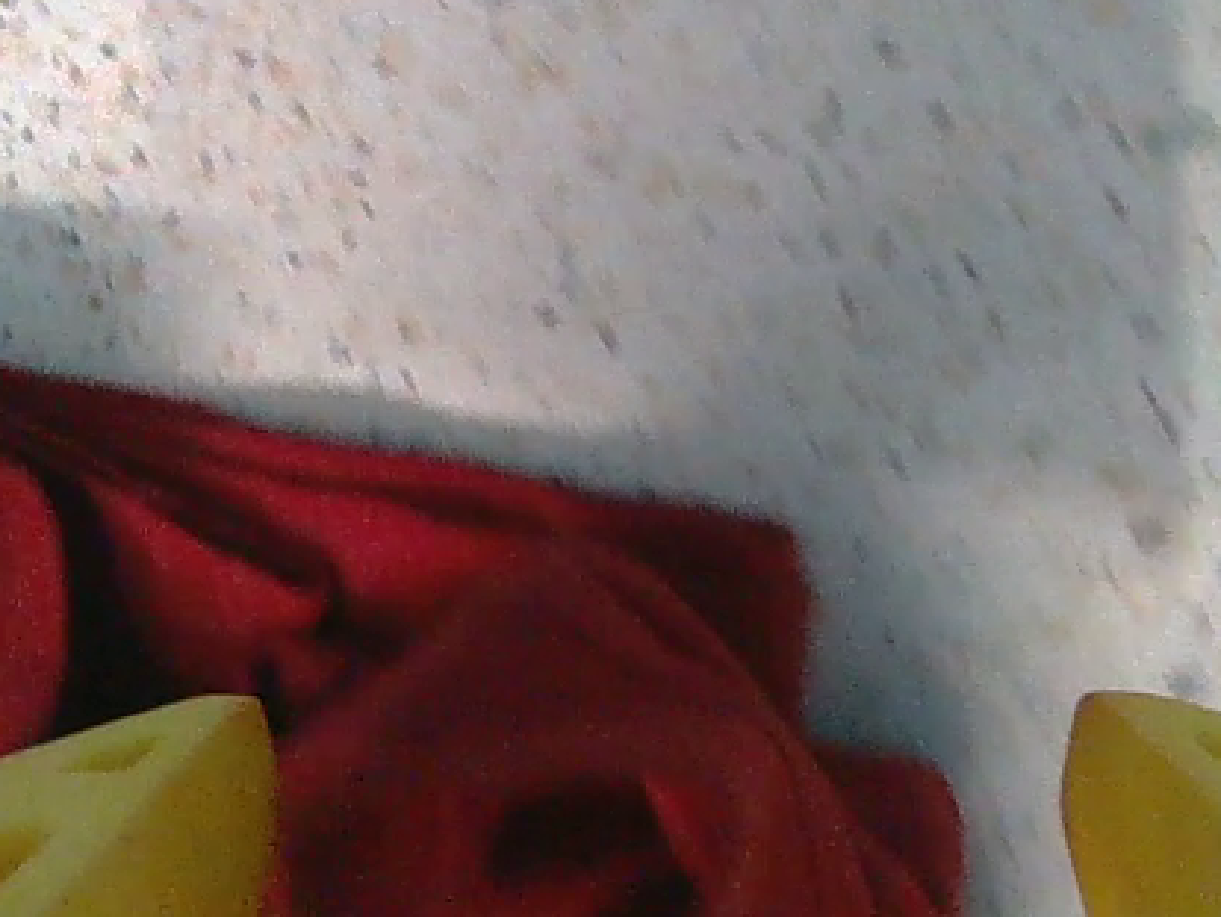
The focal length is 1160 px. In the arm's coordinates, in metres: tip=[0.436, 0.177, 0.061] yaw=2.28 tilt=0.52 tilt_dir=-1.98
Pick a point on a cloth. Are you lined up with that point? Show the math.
Cloth: at (564, 809)
Going straight down, the gripper lands at: (739, 650)
Error right in the image ≈ -0.017 m
Error up in the image ≈ -0.016 m
Image right, in the arm's axes = (cos(yaw), sin(yaw)) = (cos(2.28), sin(2.28)) = (-0.651, 0.759)
Image up, in the arm's axes = (-sin(yaw), cos(yaw)) = (-0.759, -0.651)
Move = error right × image right + error up × image up = -0.017 × (-0.651, 0.759) + (-0.016) × (-0.759, -0.651) = (0.023, -0.002) m
Target = tip + move = (0.436, 0.177) + (0.023, -0.002) = (0.459, 0.175) m
Length of the move = √(0.023² + (-0.002)²) = 0.023 m
Lined up (within 0.02 m)? 0.023 ≥ 0.02, so no
